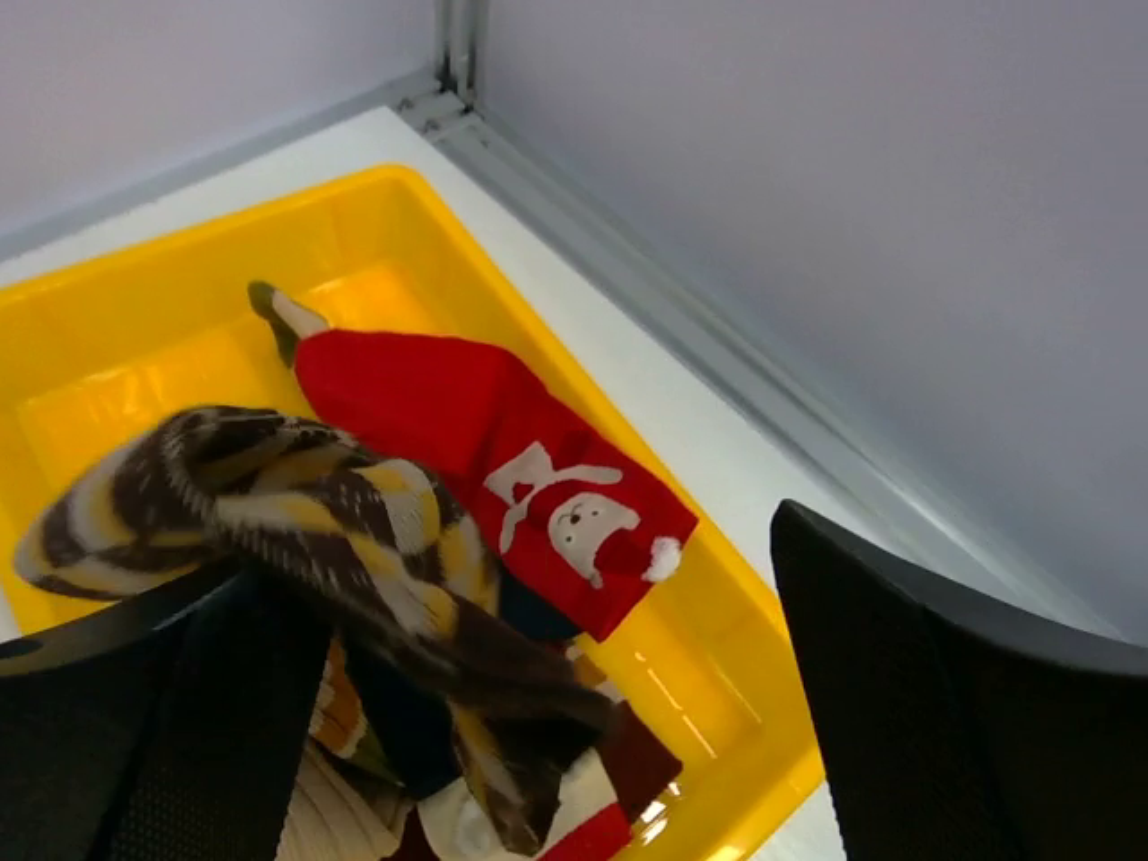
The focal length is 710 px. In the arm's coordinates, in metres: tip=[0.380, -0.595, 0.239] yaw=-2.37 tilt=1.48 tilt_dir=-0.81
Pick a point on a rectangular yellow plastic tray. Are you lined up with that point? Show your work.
Rectangular yellow plastic tray: at (121, 339)
Where the gripper would land if it went straight down: (494, 721)
Error right in the image ≈ -0.200 m
Error up in the image ≈ 0.173 m
Image right, in the arm's axes = (cos(yaw), sin(yaw)) = (cos(-2.37), sin(-2.37)) = (-0.717, -0.697)
Image up, in the arm's axes = (-sin(yaw), cos(yaw)) = (0.697, -0.717)
Move = error right · image right + error up · image up = -0.200 · (-0.717, -0.697) + 0.173 · (0.697, -0.717) = (0.264, 0.015) m
New position = tip + move = (0.380, -0.595) + (0.264, 0.015) = (0.644, -0.580) m
Distance to move = √(0.264² + 0.015²) = 0.264 m
Lined up (within 0.02 m)? 0.264 ≥ 0.02, so no
